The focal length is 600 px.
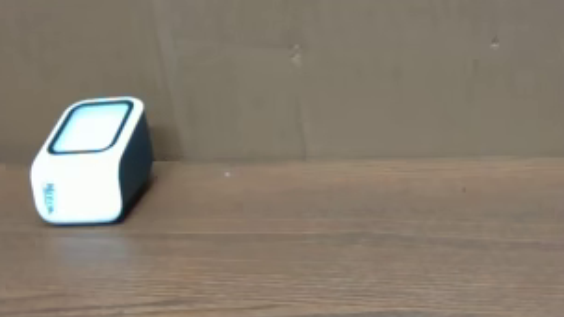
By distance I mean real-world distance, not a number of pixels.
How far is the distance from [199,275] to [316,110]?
0.24m

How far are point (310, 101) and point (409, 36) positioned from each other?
121mm

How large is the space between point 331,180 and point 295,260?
141 millimetres

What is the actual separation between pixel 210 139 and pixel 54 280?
0.25 metres

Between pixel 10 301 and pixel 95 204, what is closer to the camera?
pixel 10 301

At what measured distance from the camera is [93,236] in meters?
0.56

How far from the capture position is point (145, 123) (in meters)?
0.62

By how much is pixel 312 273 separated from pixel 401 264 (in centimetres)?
6.7

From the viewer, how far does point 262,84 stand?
2.097 feet

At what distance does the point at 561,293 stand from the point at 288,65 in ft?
1.14

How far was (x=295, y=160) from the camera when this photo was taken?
0.66 meters

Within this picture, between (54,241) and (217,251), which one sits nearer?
(217,251)

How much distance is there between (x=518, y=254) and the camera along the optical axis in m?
0.44

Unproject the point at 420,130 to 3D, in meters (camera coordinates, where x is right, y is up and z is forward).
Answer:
(0.141, 0.028, 0.612)

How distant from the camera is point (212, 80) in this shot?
654 millimetres

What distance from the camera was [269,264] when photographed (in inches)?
18.60

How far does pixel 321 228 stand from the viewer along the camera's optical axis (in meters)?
0.51

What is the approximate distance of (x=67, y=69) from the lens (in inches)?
27.63

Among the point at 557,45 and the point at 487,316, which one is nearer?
the point at 487,316

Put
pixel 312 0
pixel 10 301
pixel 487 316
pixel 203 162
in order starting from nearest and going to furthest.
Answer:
pixel 487 316
pixel 10 301
pixel 312 0
pixel 203 162

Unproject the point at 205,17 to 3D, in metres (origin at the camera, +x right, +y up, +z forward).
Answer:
(-0.079, 0.145, 0.628)

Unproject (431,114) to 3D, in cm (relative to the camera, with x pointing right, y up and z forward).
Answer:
(15.0, 4.4, 60.3)

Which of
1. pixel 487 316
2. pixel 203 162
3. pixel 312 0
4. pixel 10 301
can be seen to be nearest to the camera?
pixel 487 316
